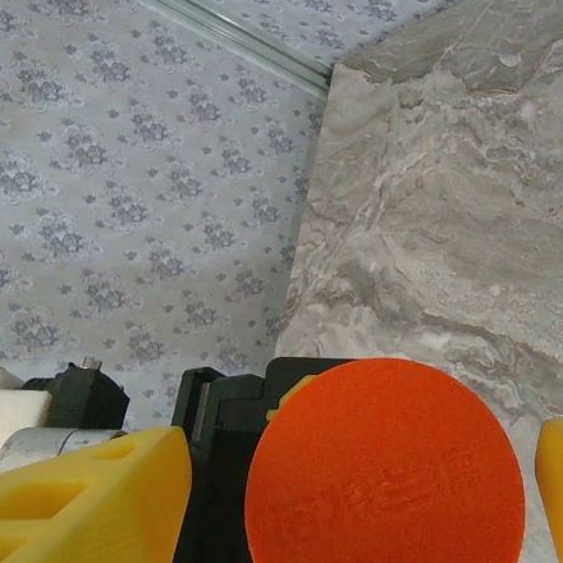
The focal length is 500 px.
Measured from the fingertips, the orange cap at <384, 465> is 0.006 m away.
